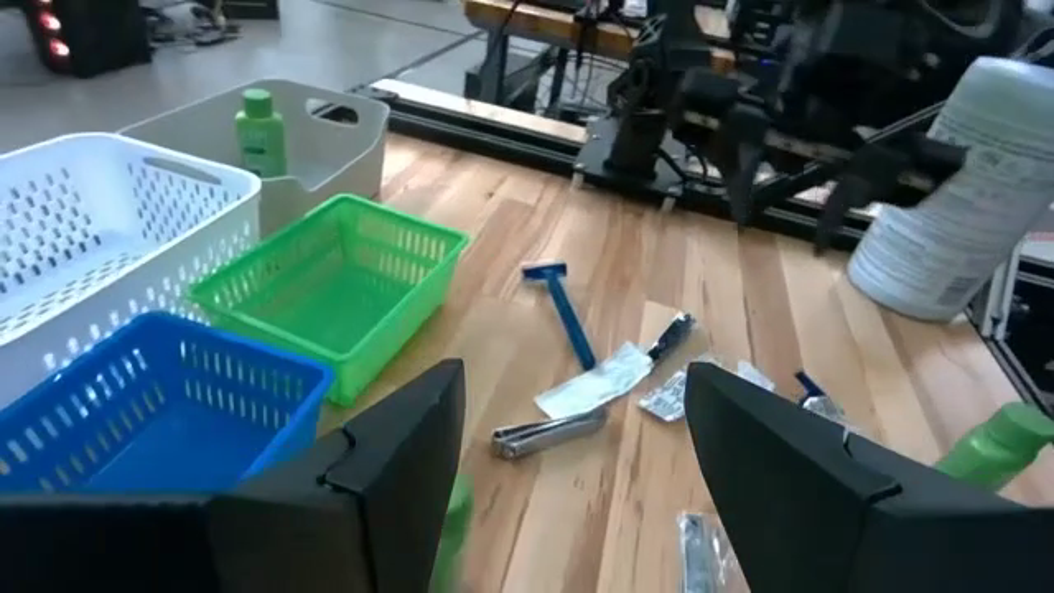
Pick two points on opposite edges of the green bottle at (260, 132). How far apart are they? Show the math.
Actual span ≈ 3.7 cm
Endpoints: (238, 134), (284, 131)
Span in pixels = √((284 − 238)² + (134 − 131)²) = 46 px
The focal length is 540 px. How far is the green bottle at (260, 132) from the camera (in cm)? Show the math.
Depth = focal length × actual span / span in pixels = 540 × 3.7 / 46 = 43.4 cm
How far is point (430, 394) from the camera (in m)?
0.087
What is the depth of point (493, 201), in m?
0.574
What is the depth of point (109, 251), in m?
0.398
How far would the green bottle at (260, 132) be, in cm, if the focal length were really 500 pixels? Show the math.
Depth = focal length × actual span / span in pixels = 500 × 3.7 / 46 = 40.2 cm
